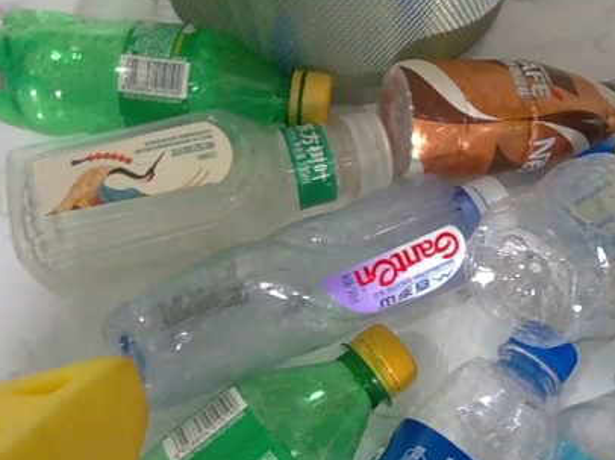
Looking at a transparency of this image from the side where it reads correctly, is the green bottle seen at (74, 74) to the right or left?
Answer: left
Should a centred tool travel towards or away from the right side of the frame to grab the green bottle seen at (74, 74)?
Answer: away from
